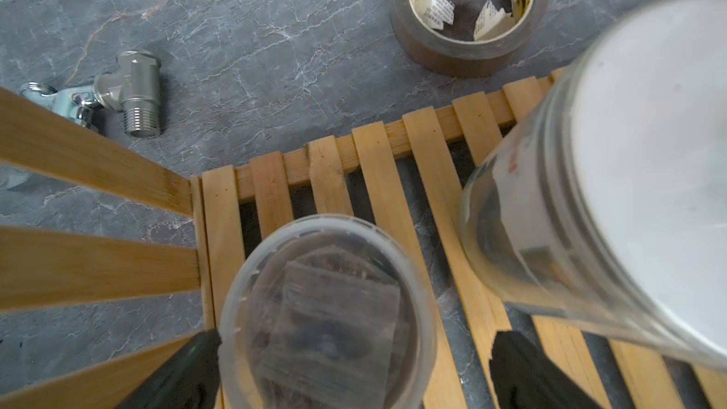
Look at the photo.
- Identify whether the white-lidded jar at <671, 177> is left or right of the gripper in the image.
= right
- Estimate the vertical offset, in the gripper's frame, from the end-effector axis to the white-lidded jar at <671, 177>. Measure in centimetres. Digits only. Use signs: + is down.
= -5.8
